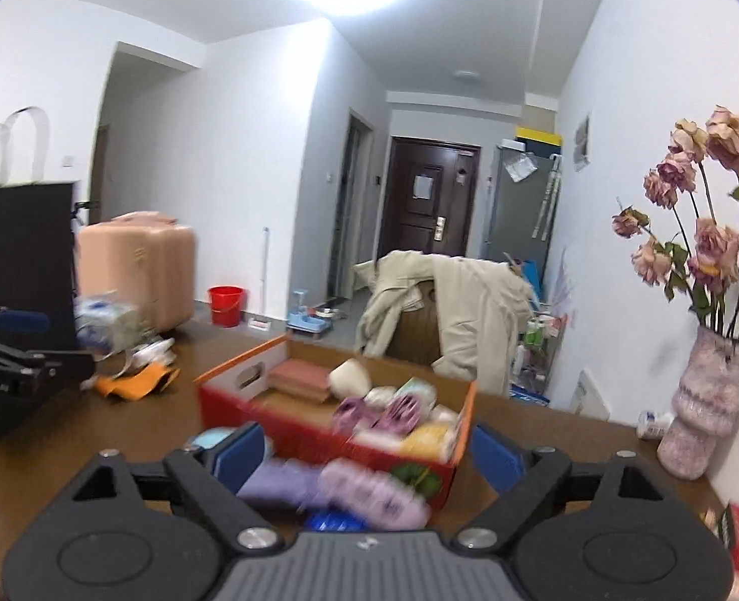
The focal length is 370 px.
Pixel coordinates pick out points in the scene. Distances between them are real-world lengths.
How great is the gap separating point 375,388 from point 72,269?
0.534 m

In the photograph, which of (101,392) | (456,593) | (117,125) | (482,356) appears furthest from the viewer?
(117,125)

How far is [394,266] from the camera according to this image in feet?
3.979

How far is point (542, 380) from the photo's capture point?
191.5cm

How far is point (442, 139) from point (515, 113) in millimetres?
1001

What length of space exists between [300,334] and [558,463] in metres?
2.957

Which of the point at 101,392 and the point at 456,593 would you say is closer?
the point at 456,593

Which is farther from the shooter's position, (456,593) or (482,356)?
(482,356)

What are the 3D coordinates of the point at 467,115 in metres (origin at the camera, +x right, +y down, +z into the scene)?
(1.208, -2.357, 4.185)

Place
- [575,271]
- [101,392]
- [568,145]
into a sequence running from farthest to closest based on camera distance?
1. [568,145]
2. [575,271]
3. [101,392]

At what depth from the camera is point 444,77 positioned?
3.449m

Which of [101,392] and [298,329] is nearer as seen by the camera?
[101,392]

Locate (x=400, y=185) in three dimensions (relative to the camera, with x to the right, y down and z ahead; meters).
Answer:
(0.394, -1.485, 4.680)

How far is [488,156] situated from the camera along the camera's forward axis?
13.890 feet

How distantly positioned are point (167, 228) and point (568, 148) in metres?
2.620

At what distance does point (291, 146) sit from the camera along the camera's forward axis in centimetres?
272.1

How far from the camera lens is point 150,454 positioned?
1.174 ft

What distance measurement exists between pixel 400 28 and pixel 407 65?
31.86 inches

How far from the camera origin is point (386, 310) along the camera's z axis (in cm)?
117.9

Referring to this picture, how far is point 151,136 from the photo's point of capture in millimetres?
3137

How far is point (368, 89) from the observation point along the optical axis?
11.930 feet

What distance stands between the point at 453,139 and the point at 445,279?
3.833 m

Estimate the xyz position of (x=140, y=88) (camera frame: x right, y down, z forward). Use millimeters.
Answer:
(-2520, -2448, 3089)
